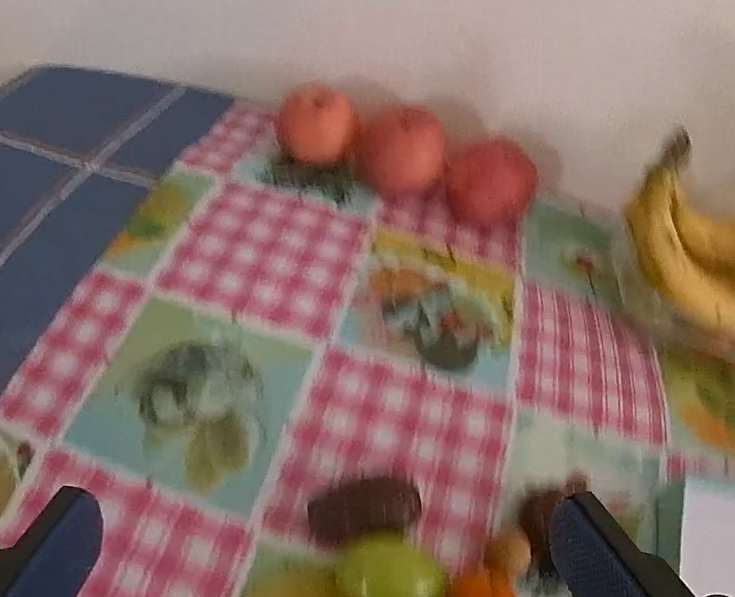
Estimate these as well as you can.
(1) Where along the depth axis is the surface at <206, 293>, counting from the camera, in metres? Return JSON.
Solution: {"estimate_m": 0.345}
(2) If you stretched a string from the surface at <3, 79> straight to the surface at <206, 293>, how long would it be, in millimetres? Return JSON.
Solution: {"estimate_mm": 518}
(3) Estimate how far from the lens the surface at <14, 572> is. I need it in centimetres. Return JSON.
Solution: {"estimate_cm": 6.3}
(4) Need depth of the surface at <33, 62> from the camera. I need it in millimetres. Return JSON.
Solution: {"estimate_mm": 534}
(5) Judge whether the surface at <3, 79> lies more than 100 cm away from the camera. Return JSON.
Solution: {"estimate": false}
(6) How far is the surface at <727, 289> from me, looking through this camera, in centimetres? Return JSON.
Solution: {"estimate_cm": 37.2}
